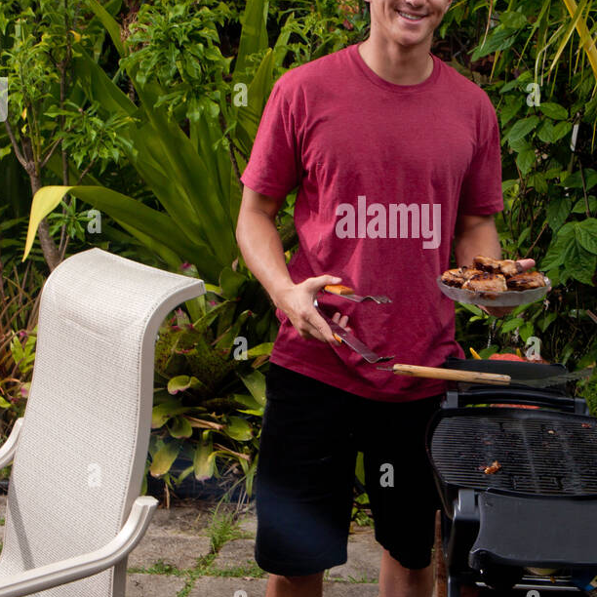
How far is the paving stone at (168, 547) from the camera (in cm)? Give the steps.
Opposite edges: (137, 546), (208, 553)
Actual size ≈ 25.5 cm
Size in the image = √((208 - 137)² + (553 - 546)²) = 71 px
Focal length ≈ 1030 px
Depth = focal length · actual size / size in the image = 1030 · 25.5 / 71 = 369.9 cm
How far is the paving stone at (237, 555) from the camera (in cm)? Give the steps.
Opposite edges: (213, 562), (255, 562)
Actual size ≈ 14.8 cm
Size in the image = 255 - 213 = 42 px
Depth = focal length · actual size / size in the image = 1030 · 14.8 / 42 = 363.0 cm
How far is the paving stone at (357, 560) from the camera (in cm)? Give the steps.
Opposite edges: (327, 572), (379, 572)
Actual size ≈ 18.4 cm
Size in the image = 379 - 327 = 52 px
Depth = focal length · actual size / size in the image = 1030 · 18.4 / 52 = 364.5 cm
